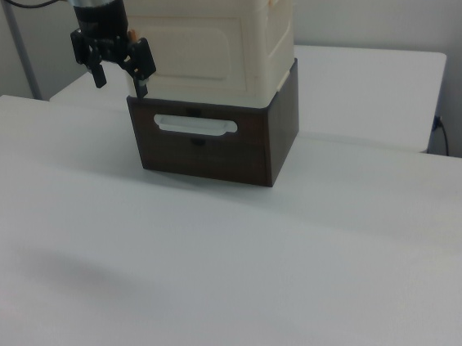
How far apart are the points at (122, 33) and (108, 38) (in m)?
0.02
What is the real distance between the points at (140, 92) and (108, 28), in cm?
12.3
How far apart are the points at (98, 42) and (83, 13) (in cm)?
7.0
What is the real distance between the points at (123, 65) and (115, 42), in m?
0.04
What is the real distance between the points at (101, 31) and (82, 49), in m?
0.10
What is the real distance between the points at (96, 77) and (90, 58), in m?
0.04
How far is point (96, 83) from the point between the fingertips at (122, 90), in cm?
4.9
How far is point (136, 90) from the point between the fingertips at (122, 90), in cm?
5.0
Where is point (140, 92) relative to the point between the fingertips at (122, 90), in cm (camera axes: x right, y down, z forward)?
3.5, 0.8, -3.5
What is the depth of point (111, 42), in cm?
78.3
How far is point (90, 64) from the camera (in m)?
0.84
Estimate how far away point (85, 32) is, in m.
0.76
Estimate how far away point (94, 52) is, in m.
0.81
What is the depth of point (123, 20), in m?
0.77
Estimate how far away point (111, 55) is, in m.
0.79
